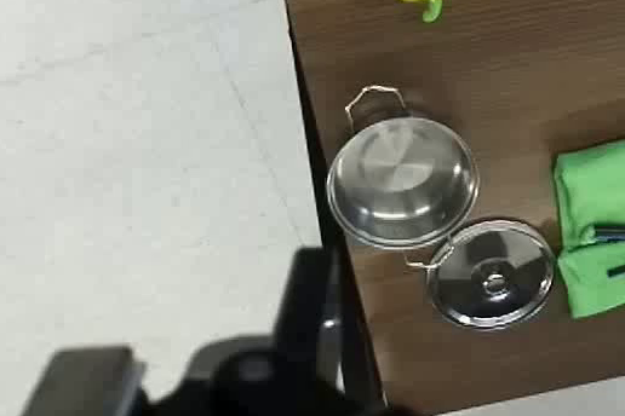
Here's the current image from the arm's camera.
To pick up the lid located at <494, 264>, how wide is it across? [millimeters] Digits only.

97

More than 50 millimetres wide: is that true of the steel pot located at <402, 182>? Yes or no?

Yes

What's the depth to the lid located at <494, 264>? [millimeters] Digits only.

669

